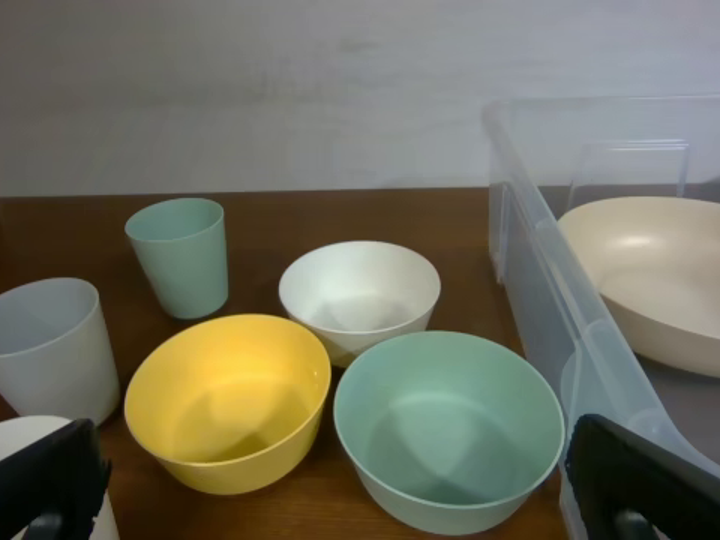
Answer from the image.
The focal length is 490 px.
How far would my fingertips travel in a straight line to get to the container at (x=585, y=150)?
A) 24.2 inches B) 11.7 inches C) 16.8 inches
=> C) 16.8 inches
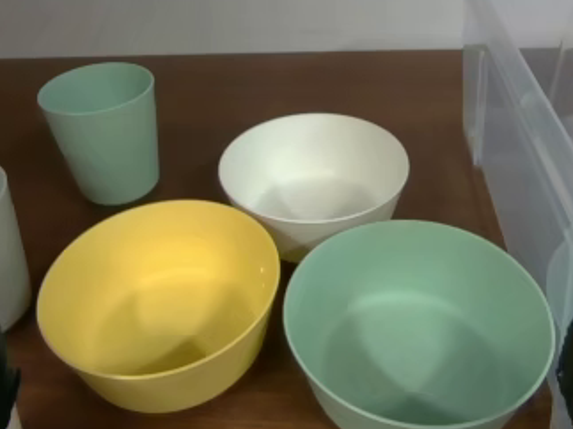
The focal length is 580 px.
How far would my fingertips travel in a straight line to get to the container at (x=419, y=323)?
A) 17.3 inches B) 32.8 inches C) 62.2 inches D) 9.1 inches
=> D) 9.1 inches
